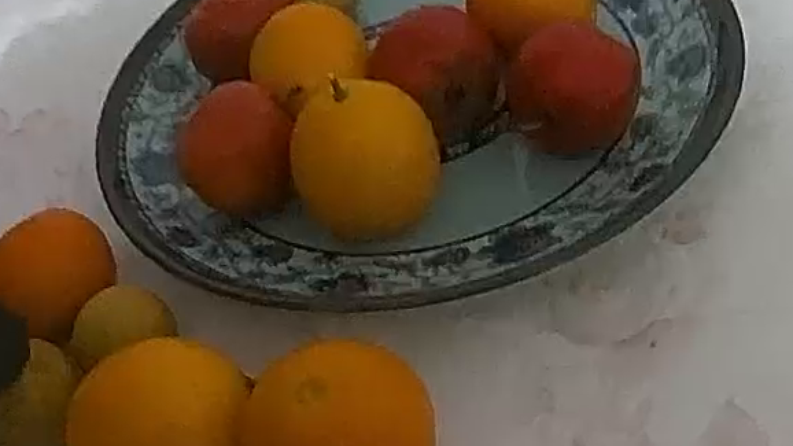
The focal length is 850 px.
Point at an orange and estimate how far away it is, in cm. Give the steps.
Position in the image: (336, 426)
Edges: (240, 435), (434, 435)
Span in the image = 434 - 240 = 194 px
Physical span ≈ 3.5 cm
Distance from the camera = focal length * physical span / span in the image = 850 * 3.5 / 194 = 15.3 cm
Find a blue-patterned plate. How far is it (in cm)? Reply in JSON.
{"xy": [511, 214], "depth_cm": 19.3}
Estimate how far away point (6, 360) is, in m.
0.154
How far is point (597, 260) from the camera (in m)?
0.187
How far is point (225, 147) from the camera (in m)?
0.188
